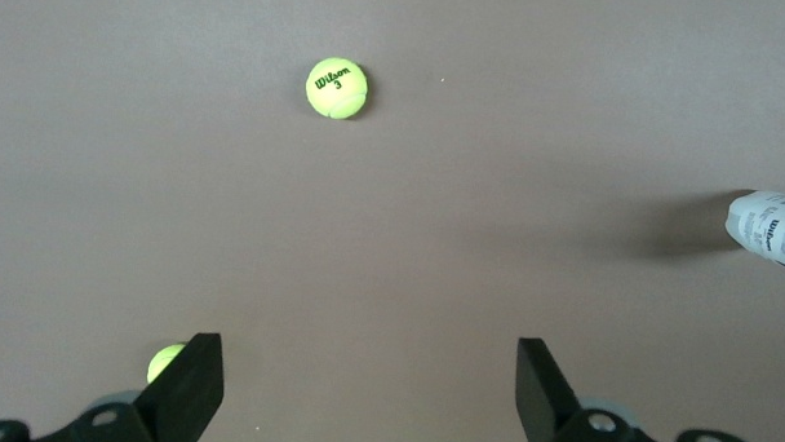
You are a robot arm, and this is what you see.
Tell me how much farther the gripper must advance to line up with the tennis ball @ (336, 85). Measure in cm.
Close to 39.3 cm.
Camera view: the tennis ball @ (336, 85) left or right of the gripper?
From what I can see, left.
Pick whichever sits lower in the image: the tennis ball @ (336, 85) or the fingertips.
The fingertips are lower in the image.
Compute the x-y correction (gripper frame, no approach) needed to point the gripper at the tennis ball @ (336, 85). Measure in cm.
Shift 6.1 cm to the left and 12.6 cm up.
